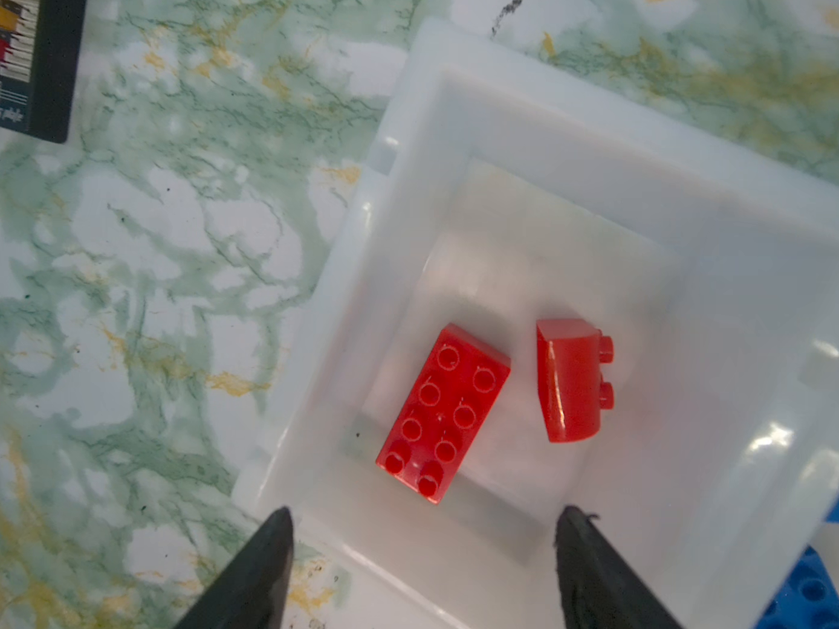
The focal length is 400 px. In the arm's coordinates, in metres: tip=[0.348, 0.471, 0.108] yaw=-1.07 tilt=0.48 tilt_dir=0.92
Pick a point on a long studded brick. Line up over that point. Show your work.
Long studded brick: at (440, 411)
Where the gripper would land: (454, 425)
Gap right in the picture ≈ -0.007 m
Gap up in the picture ≈ 0.005 m
Picture right, in the arm's axes = (cos(yaw), sin(yaw)) = (cos(-1.07), sin(-1.07)) = (0.480, -0.877)
Picture up, in the arm's axes = (-sin(yaw), cos(yaw)) = (0.877, 0.480)
Move = gap right × picture right + gap up × picture up = -0.007 × (0.480, -0.877) + 0.005 × (0.877, 0.480) = (0.001, 0.009) m
New position = tip + move = (0.348, 0.471) + (0.001, 0.009) = (0.349, 0.480) m
Length of the move = √(0.001² + 0.009²) = 0.009 m
Already lined up (within 0.02 m)? 0.009 < 0.02, so yes
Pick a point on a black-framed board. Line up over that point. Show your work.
Black-framed board: at (11, 35)
Where the gripper would land: (454, 425)
Gap right in the picture ≈ -0.225 m
Gap up in the picture ≈ 0.172 m
Picture right, in the arm's axes = (cos(yaw), sin(yaw)) = (cos(-1.07), sin(-1.07)) = (0.480, -0.877)
Picture up, in the arm's axes = (-sin(yaw), cos(yaw)) = (0.877, 0.480)
Move = gap right × picture right + gap up × picture up = -0.225 × (0.480, -0.877) + 0.172 × (0.877, 0.480) = (0.043, 0.280) m
New position = tip + move = (0.348, 0.471) + (0.043, 0.280) = (0.391, 0.751) m
Length of the move = √(0.043² + 0.280²) = 0.283 m
Already lined up (within 0.02 m)? 0.283 ≥ 0.02, so no
